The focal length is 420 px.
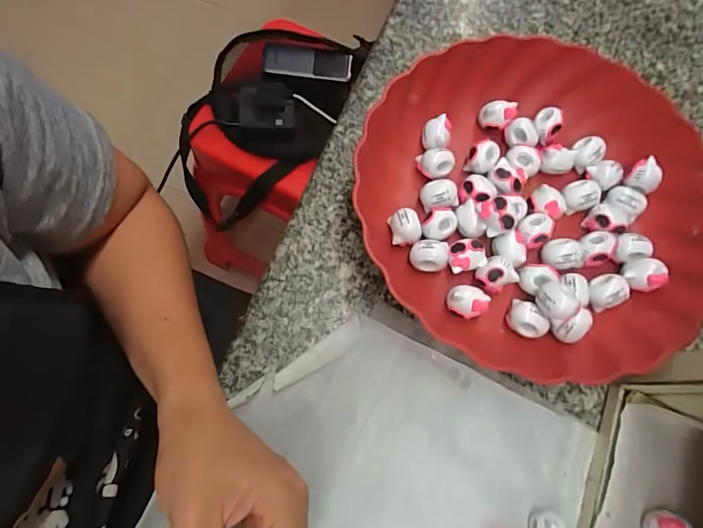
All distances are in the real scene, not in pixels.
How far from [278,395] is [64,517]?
0.14 m

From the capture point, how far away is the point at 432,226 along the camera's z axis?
0.30 meters

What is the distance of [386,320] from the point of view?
0.30 m

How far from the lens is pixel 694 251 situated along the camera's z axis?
300 millimetres

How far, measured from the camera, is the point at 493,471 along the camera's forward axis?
267 millimetres

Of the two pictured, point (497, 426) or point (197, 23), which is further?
point (197, 23)

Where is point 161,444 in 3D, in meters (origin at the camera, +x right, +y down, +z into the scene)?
(-0.089, 0.084, 0.192)

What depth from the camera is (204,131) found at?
613 millimetres

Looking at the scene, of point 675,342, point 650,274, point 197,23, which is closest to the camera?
point 675,342

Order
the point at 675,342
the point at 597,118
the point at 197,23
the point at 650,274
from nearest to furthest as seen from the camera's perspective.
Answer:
the point at 675,342 → the point at 650,274 → the point at 597,118 → the point at 197,23

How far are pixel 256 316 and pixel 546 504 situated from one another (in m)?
0.22

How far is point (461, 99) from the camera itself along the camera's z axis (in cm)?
33.9

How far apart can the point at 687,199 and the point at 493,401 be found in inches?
7.84

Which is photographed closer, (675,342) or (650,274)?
(675,342)

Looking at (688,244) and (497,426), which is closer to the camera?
(497,426)

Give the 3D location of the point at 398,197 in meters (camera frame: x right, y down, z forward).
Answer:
(0.035, -0.051, 0.328)

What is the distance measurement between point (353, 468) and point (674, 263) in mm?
256

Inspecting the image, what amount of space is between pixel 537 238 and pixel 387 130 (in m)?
0.13

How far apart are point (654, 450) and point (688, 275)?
115 mm

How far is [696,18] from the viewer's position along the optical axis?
41.6 centimetres

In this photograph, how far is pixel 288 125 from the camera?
1.943ft

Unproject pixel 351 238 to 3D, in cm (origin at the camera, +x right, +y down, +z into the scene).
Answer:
(-0.1, -1.9, 31.2)

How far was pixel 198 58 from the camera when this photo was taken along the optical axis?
1712mm
